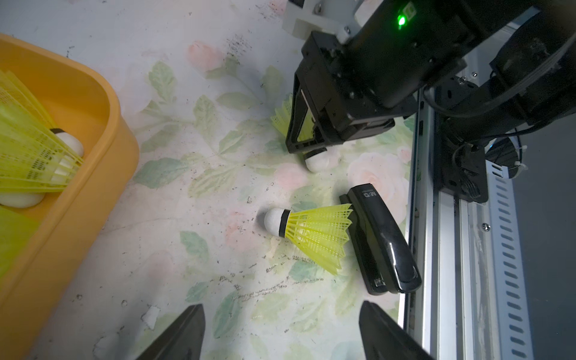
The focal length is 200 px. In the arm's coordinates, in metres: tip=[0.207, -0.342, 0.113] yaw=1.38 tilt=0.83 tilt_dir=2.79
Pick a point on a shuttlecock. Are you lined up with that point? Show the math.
Shuttlecock: pixel (315, 228)
Going straight down, the gripper lands at: (262, 289)
Error right in the picture: about 0.042 m
Error up in the picture: about 0.049 m
Picture right, in the arm's axes = (cos(yaw), sin(yaw)) = (cos(1.38), sin(1.38)) = (0.190, 0.982)
Picture up, in the arm's axes = (-sin(yaw), cos(yaw)) = (-0.982, 0.190)
Move = error right * picture right + error up * picture up = 0.042 * (0.190, 0.982) + 0.049 * (-0.982, 0.190) = (-0.040, 0.051) m
Target = tip + move = (0.207, -0.342) + (-0.040, 0.051) = (0.167, -0.291) m
Length of the move = sqrt((-0.040)^2 + 0.051^2) = 0.065 m
Lined up (within 0.02 m)? 0.065 >= 0.02, so no
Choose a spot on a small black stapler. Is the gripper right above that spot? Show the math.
Small black stapler: pixel (388, 269)
Going straight down, the gripper lands at: (262, 289)
Error right in the picture: about 0.108 m
Error up in the picture: about 0.017 m
Picture right, in the arm's axes = (cos(yaw), sin(yaw)) = (cos(1.38), sin(1.38)) = (0.190, 0.982)
Picture up, in the arm's axes = (-sin(yaw), cos(yaw)) = (-0.982, 0.190)
Move = error right * picture right + error up * picture up = 0.108 * (0.190, 0.982) + 0.017 * (-0.982, 0.190) = (0.004, 0.109) m
Target = tip + move = (0.207, -0.342) + (0.004, 0.109) = (0.211, -0.233) m
Length of the move = sqrt(0.004^2 + 0.109^2) = 0.109 m
Lined up (within 0.02 m)? 0.109 >= 0.02, so no
